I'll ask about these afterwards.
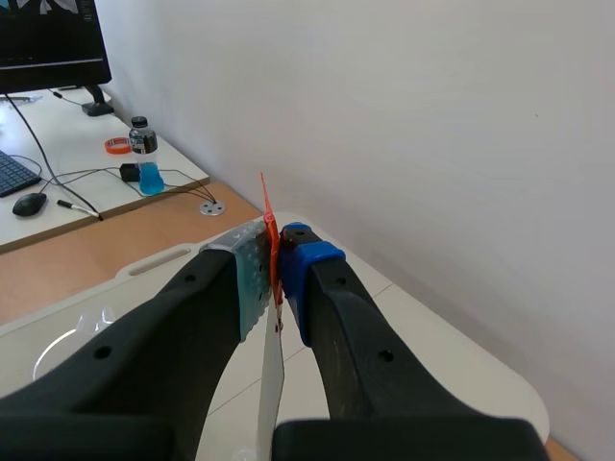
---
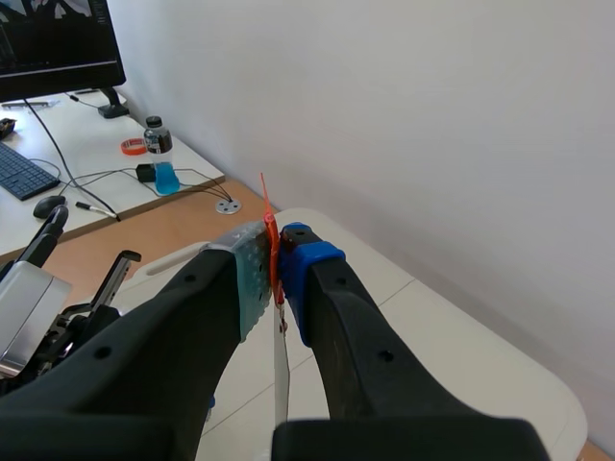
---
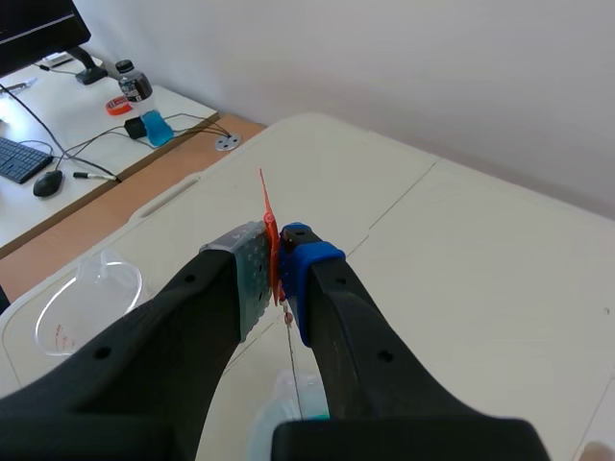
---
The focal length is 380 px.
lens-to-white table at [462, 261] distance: 38.4cm.
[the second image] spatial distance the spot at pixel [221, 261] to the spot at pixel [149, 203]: 106.0cm.
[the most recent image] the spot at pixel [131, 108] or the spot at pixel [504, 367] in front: The spot at pixel [504, 367].
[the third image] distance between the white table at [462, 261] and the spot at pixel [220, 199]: 31.3cm.
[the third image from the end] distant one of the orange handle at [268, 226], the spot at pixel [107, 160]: The spot at pixel [107, 160].
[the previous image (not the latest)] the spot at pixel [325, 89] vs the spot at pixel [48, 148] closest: The spot at pixel [325, 89].
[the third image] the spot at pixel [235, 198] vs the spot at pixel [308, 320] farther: The spot at pixel [235, 198].
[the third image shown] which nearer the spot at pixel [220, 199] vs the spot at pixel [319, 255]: The spot at pixel [319, 255].
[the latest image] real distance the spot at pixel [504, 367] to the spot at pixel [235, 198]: 36.5cm.
